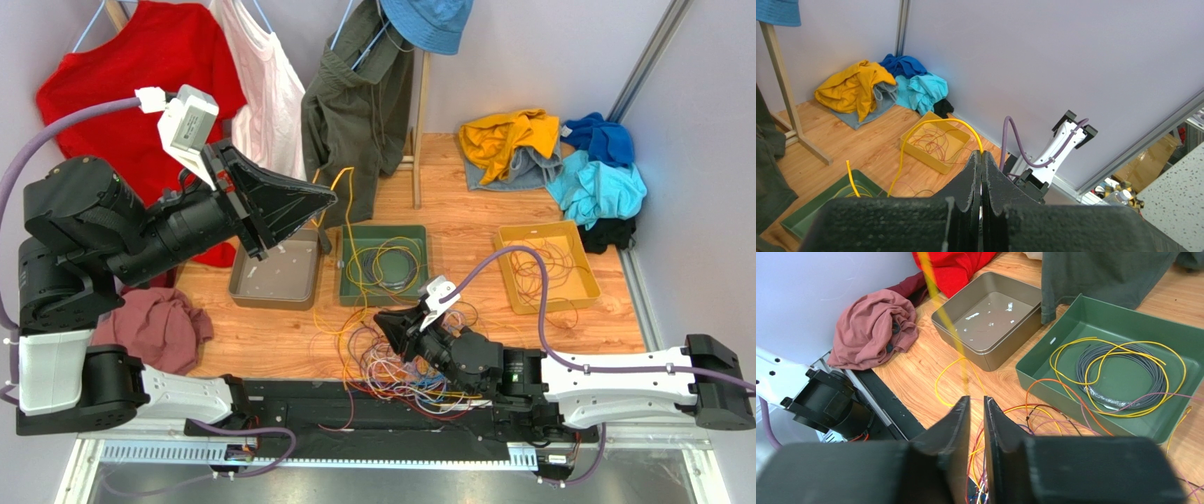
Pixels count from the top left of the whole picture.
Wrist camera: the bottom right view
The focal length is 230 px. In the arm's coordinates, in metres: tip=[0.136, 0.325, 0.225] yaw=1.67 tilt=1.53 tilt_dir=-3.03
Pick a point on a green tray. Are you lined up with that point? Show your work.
Green tray: at (1118, 317)
Spot straight below the gripper: (1021, 477)
Gap right in the picture ≈ 0.190 m
Gap up in the picture ≈ 0.224 m
Picture right, in the arm's axes = (cos(yaw), sin(yaw)) = (cos(1.67), sin(1.67)) = (-0.099, 0.995)
Picture up, in the arm's axes = (-sin(yaw), cos(yaw)) = (-0.995, -0.099)
Move = gap right × picture right + gap up × picture up = 0.190 × (-0.099, 0.995) + 0.224 × (-0.995, -0.099) = (-0.242, 0.167) m
Goal = tip + move = (0.136, 0.325) + (-0.242, 0.167) = (-0.106, 0.492) m
Length of the move = √((-0.242)² + 0.167²) = 0.294 m
Lined up (within 0.02 m)? 0.294 ≥ 0.02, so no
